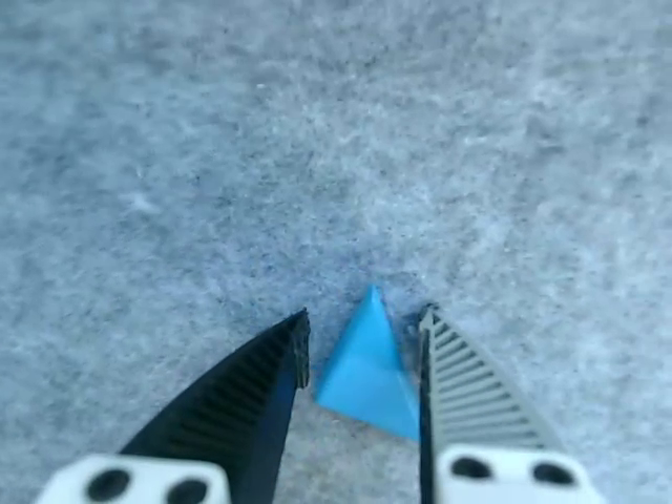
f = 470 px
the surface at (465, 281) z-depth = 123mm.
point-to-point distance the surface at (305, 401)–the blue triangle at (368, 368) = 23mm.
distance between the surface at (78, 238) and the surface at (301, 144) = 62mm.
